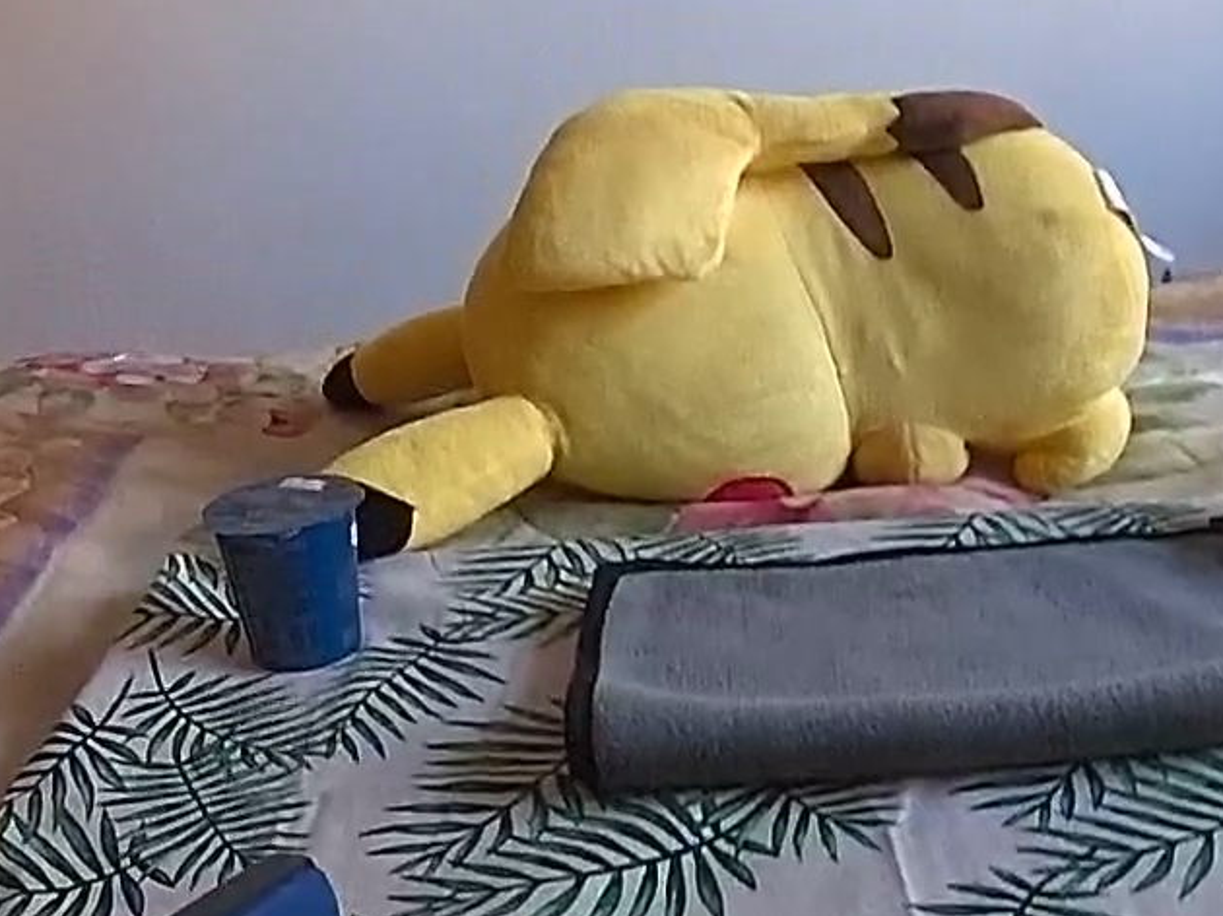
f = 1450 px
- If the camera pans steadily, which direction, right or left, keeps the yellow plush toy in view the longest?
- Right
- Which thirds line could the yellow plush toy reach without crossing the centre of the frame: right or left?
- Right
